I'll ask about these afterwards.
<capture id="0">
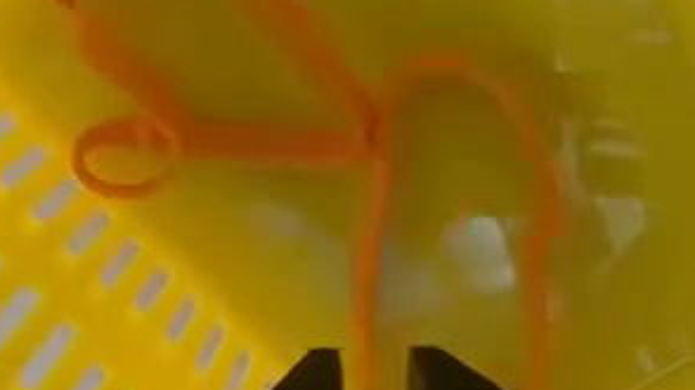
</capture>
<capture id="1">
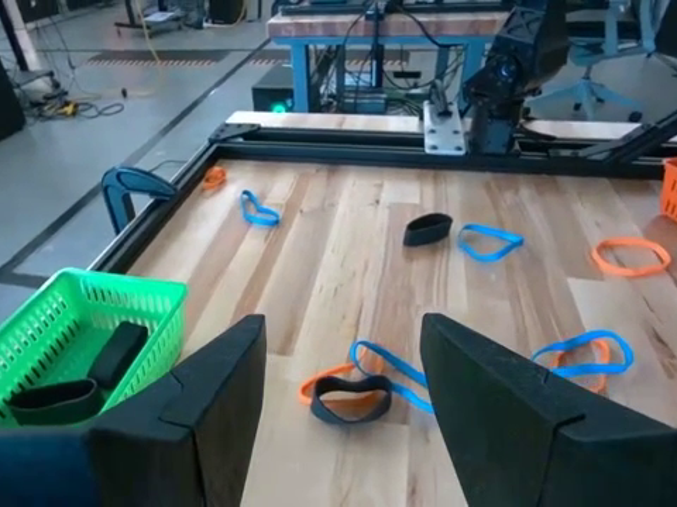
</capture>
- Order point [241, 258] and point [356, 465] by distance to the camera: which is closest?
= point [356, 465]
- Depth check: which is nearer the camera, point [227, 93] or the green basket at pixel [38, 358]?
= green basket at pixel [38, 358]
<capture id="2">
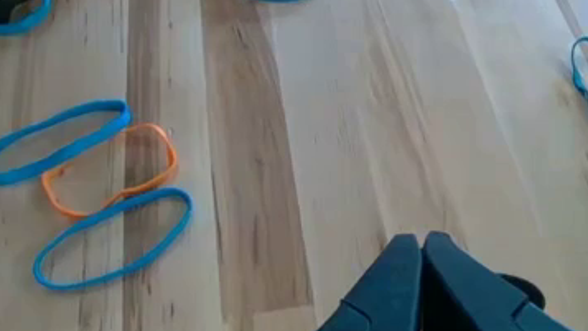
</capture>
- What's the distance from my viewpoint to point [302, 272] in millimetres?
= 271
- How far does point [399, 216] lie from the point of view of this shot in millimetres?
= 290
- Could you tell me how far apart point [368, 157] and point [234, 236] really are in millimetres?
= 88
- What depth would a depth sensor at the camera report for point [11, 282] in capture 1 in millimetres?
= 1748
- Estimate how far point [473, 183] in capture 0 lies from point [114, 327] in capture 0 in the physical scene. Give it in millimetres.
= 62
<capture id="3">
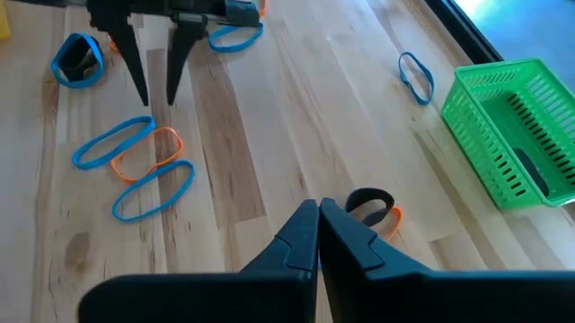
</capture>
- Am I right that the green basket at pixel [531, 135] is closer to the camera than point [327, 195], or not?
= No.
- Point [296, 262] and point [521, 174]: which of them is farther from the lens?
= point [521, 174]
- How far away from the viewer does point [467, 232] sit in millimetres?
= 273
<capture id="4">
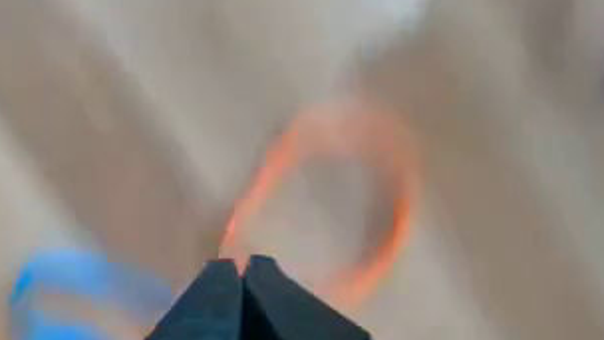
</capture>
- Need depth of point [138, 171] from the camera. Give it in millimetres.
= 199
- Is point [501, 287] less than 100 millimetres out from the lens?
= No.
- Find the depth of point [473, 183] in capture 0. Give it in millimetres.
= 127
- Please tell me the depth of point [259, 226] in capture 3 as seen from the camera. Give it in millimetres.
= 254
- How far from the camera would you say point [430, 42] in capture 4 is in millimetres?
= 196
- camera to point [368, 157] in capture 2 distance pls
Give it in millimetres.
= 308
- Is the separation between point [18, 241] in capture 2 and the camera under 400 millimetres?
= Yes.
